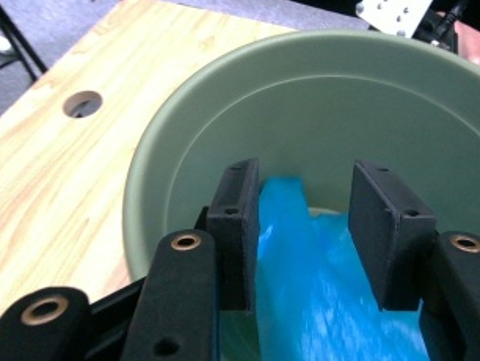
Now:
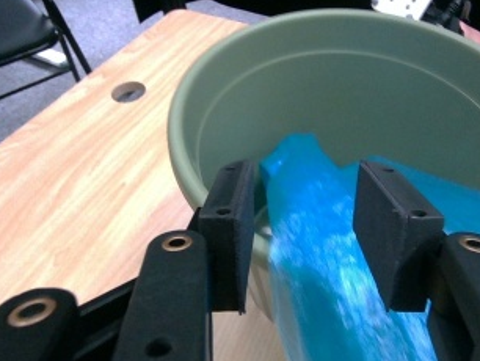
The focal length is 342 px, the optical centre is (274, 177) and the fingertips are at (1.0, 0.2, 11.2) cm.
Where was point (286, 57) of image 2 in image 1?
[274, 83]
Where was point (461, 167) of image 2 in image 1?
[466, 202]
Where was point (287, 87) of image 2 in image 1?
[269, 117]
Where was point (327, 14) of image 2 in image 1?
[318, 36]
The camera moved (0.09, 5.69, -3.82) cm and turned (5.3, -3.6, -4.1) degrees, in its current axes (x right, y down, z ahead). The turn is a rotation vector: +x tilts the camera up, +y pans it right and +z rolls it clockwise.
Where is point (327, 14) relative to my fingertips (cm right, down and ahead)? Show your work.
Same point in image 1: (318, 36)
Lens distortion: small
Without the rotation = (318, 36) rotated by (-5.3, 3.6, 4.1) degrees = (347, 75)
Shift in y = 75 - 14 = 61 px
Pixels from centre = 75 - 177 = -102 px
Depth = (focal length · move down - pixels from centre · move ahead) / shift = (342 · 5.69 - (-102) · (-3.82)) / 61 = (1945.98 - 389.64) / 61 = 1556.34 / 61 = 25.5 cm
Right of the camera = (x - centre x) · depth / focal length = (327 - 274) · 25.5 / 342 = 4.0 cm
Down from the camera = (y - centre y) · depth / focal length = (14 - 177) · 25.5 / 342 = -12.2 cm
From the fingertips = (right, down, depth) - fingertips = (4.0, -12.2, 25.5) - (1.0, 0.2, 11.2) = (3.0, -12.4, 14.3) cm
Would the fingertips close on that exact spot? no
